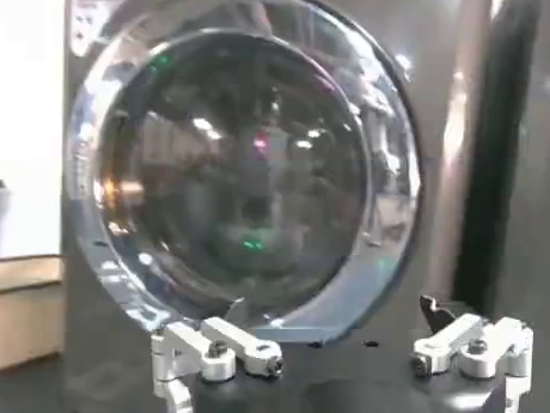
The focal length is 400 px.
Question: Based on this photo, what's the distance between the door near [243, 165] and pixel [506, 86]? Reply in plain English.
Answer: It comes to 38.2 centimeters.

